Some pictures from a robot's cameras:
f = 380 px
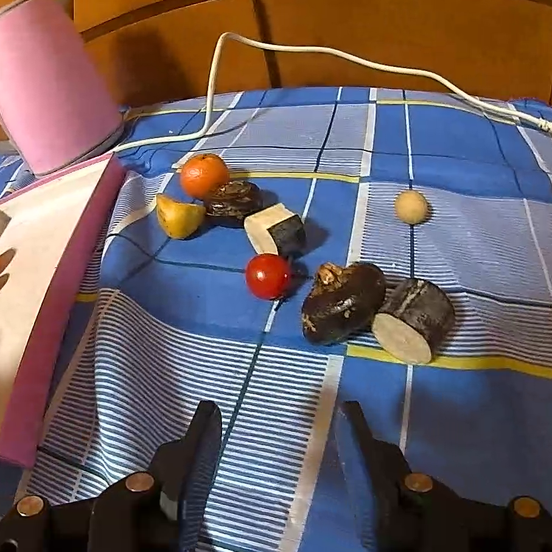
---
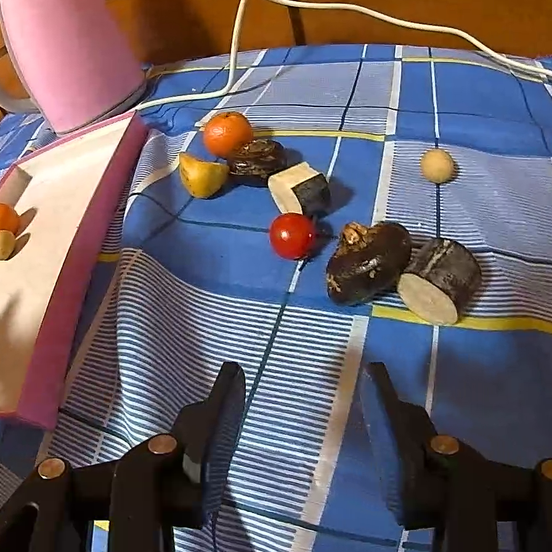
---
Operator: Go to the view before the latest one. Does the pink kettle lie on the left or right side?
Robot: left
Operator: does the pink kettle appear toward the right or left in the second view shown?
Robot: left
